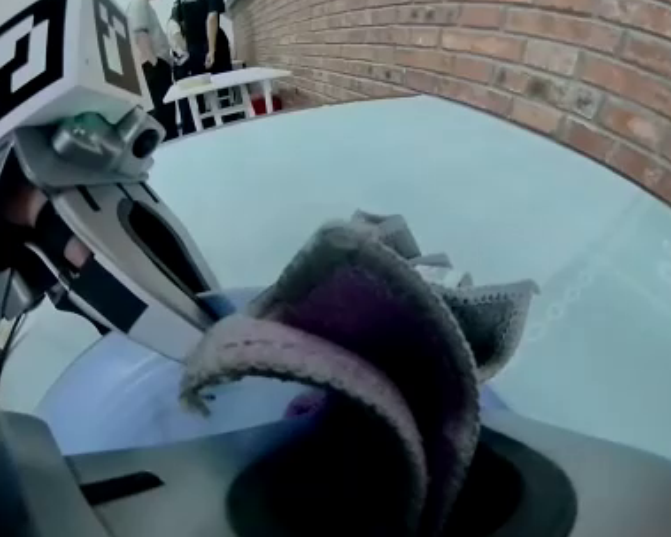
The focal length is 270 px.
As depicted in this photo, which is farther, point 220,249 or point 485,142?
point 485,142

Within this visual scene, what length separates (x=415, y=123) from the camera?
1.362 feet

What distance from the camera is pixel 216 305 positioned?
135mm

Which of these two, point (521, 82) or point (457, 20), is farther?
point (457, 20)

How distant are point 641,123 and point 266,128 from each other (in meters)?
0.622

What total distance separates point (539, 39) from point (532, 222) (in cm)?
41.9

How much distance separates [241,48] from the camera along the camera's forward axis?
254.5cm

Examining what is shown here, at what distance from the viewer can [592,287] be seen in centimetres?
14.1

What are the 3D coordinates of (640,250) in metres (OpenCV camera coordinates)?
(0.294, -0.018, 0.154)

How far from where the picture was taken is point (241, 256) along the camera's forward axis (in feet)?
0.704

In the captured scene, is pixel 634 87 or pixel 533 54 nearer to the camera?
pixel 634 87

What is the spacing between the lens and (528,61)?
0.333 m

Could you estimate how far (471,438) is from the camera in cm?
6.4

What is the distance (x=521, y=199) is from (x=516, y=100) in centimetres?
34.6

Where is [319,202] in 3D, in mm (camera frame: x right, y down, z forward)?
(-16, -62, 255)

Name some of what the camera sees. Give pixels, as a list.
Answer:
- cloth (381,332)

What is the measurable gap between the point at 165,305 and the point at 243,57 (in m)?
3.493

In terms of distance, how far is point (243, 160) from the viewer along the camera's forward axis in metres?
0.353
